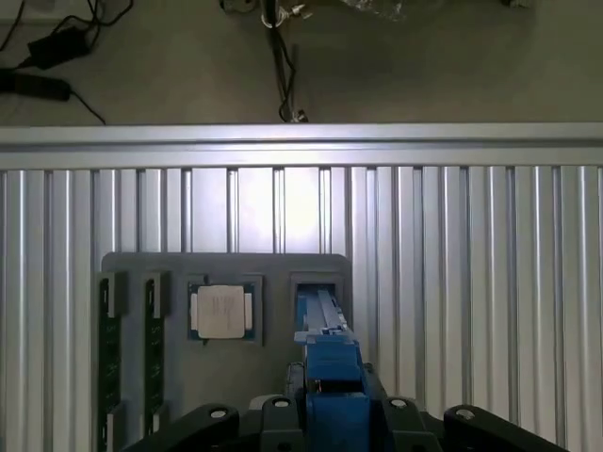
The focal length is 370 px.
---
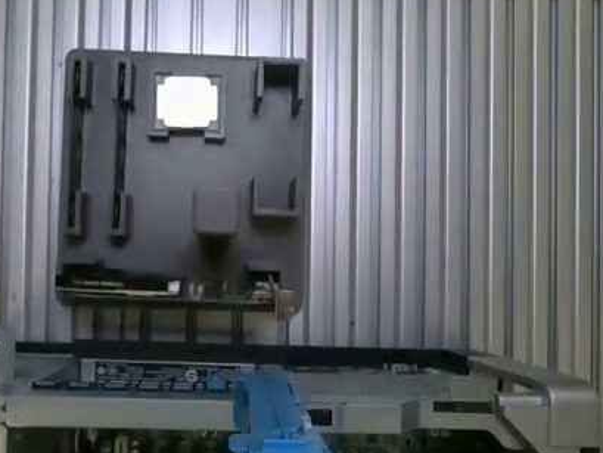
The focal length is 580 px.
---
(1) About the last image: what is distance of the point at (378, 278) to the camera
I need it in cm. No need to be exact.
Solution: Around 51cm.
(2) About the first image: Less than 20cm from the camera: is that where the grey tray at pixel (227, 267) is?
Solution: nope
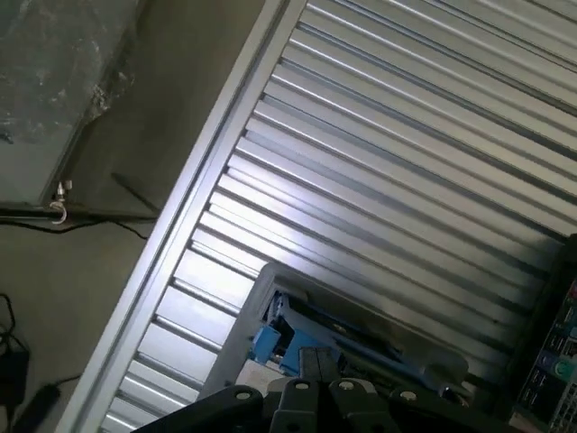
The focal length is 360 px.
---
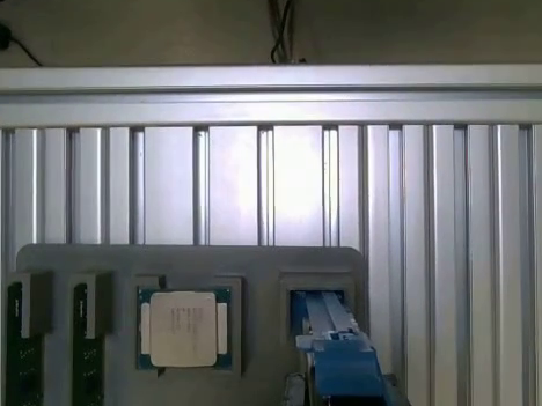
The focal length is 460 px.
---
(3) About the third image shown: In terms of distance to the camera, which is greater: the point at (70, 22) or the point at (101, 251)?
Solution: I'd go with the point at (101, 251).
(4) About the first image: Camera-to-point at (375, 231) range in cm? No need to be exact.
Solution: I'd say 32cm.
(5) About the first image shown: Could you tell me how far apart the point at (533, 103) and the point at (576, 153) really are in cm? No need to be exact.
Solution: That's roughly 104cm.
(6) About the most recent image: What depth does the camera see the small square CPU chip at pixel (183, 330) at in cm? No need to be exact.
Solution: 26cm.
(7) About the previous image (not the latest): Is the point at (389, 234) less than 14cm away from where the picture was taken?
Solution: nope
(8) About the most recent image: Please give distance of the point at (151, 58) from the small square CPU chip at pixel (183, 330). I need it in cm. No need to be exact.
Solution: approx 104cm
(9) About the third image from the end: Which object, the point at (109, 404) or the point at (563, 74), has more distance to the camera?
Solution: It's the point at (563, 74).
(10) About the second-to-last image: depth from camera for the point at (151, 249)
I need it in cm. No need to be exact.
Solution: The camera is 34cm from the point at (151, 249).
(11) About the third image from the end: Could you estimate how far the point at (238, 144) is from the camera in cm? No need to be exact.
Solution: Its depth is about 49cm.
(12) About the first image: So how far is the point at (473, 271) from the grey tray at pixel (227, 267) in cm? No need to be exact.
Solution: ~21cm
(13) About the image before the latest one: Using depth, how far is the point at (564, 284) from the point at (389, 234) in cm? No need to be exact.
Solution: Around 16cm, point to point.
